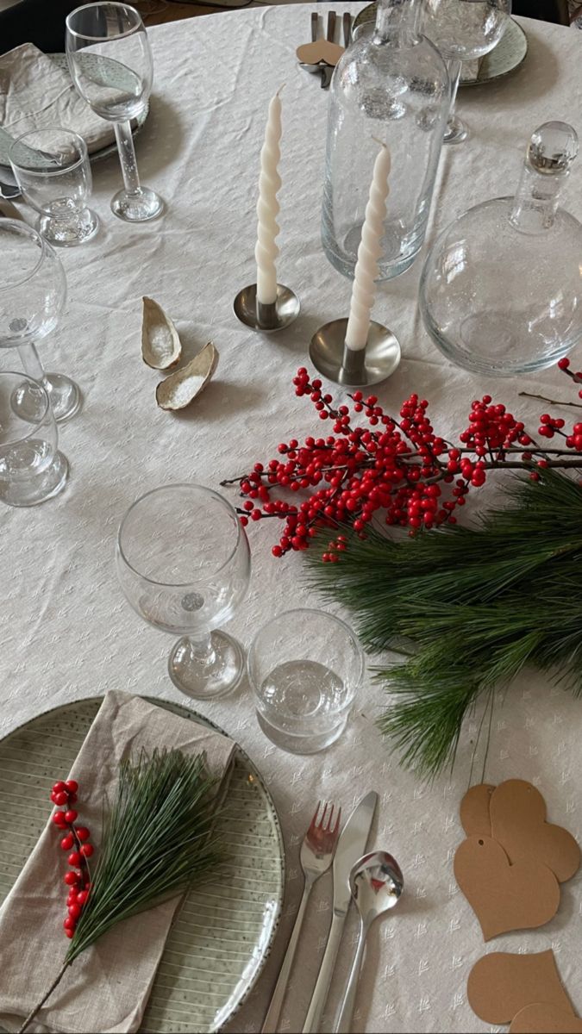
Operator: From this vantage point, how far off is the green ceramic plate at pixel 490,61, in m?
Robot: about 1.364m
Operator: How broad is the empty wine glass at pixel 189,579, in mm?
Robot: about 91mm
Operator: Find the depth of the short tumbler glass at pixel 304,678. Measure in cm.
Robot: about 92.7cm
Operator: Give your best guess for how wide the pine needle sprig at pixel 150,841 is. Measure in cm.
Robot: about 7.3cm
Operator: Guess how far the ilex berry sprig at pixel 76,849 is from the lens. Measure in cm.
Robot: about 83.5cm
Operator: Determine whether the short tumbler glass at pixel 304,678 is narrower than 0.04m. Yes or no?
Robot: no
